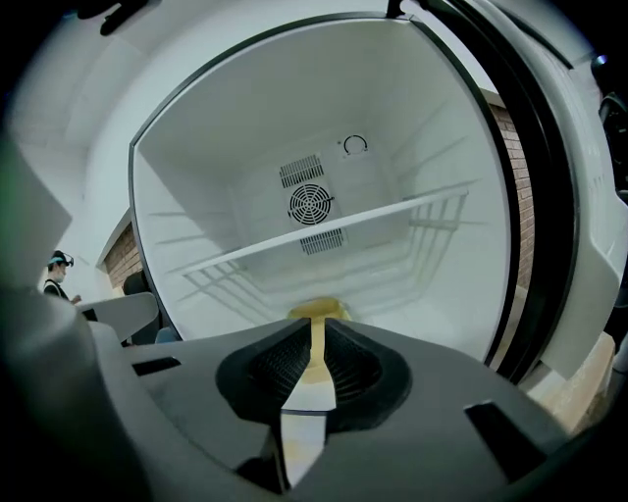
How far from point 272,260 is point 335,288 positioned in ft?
0.514

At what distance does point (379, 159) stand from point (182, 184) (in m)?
0.364

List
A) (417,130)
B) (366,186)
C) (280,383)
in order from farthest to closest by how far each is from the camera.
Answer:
(366,186) > (417,130) > (280,383)

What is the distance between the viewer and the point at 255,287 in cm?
32.9

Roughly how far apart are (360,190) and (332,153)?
0.096 m

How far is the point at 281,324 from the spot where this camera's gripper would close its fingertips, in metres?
0.021

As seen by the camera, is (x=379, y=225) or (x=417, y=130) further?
(x=379, y=225)

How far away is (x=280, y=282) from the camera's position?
341 millimetres

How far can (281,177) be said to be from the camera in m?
0.294

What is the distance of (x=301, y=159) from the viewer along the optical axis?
0.921 feet

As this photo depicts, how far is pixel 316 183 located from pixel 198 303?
295 millimetres

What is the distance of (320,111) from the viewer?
0.200 meters

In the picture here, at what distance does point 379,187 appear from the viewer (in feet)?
0.893

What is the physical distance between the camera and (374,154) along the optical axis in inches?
10.22

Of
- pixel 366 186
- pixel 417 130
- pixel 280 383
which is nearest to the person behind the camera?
pixel 280 383

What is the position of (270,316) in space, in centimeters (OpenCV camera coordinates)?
(-11.5, 17.4, 34.8)

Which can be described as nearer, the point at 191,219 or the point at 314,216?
the point at 191,219

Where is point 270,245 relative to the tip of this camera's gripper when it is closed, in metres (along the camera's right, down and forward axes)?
(-0.039, -0.055, 0.040)

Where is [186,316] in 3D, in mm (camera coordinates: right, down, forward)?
(-178, 95, 157)

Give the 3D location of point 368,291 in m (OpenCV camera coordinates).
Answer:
(0.118, 0.099, 0.316)

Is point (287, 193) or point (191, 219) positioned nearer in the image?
point (191, 219)

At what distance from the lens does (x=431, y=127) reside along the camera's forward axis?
0.115 meters

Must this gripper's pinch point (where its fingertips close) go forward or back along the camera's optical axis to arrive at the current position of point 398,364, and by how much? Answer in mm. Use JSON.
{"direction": "back", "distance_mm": 59}

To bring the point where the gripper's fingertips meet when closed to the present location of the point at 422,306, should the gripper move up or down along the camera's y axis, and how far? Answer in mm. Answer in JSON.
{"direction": "down", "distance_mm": 67}

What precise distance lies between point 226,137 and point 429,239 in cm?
36.9

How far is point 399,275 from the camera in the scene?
29.7 cm

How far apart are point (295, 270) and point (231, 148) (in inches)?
11.06
